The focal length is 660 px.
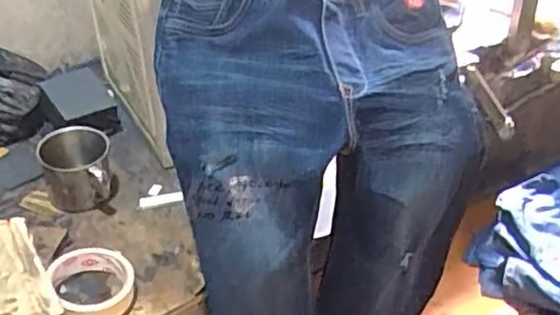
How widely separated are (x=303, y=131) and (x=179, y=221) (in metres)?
0.253

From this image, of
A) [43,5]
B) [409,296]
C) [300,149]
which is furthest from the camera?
[43,5]

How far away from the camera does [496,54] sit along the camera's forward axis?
189.5cm

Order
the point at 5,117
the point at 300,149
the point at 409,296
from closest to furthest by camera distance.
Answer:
the point at 300,149
the point at 409,296
the point at 5,117

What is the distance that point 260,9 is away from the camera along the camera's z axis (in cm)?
67.8

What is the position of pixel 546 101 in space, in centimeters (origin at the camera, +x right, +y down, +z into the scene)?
(80.0, -17.0, 202.4)

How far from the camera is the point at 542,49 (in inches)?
77.21

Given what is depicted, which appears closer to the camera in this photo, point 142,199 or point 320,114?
point 320,114

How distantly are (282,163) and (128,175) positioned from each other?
31.0 cm

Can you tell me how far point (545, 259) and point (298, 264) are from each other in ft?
4.120

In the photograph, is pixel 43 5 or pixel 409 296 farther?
pixel 43 5

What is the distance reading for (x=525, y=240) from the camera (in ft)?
5.680

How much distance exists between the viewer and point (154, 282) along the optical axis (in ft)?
2.376

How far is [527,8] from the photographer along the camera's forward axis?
1854mm

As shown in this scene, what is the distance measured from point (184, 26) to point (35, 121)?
34.0 centimetres

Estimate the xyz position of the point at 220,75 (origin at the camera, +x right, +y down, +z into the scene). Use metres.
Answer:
(-0.060, -0.083, 0.661)

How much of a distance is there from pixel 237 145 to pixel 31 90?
417 millimetres

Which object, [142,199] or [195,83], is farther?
[142,199]

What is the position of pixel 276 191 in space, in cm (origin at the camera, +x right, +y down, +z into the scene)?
(-0.4, 3.2, 63.9)

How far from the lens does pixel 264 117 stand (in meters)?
0.635

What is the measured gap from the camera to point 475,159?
773 millimetres

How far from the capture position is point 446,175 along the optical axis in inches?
29.16

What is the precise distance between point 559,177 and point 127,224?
1429 mm
